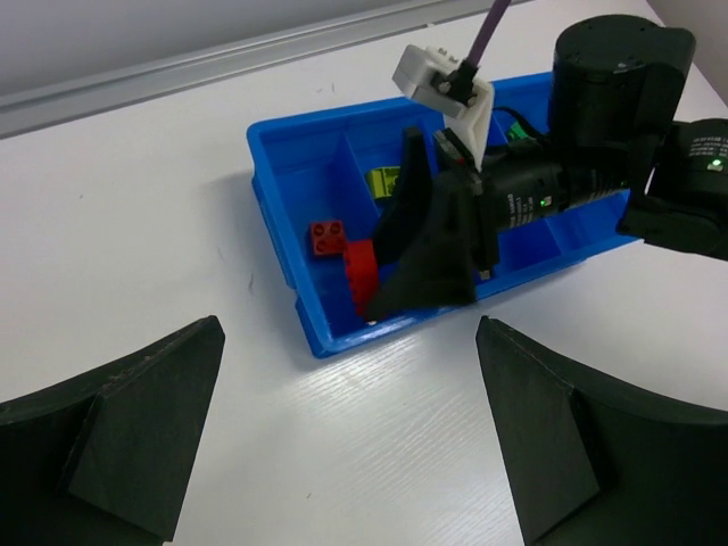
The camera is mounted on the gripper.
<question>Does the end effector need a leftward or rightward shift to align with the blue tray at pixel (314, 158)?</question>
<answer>The blue tray? left.</answer>
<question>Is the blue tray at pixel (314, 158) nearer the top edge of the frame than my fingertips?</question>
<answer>Yes.</answer>
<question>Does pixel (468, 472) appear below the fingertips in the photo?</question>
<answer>Yes.</answer>
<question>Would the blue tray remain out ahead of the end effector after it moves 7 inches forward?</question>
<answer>Yes.</answer>
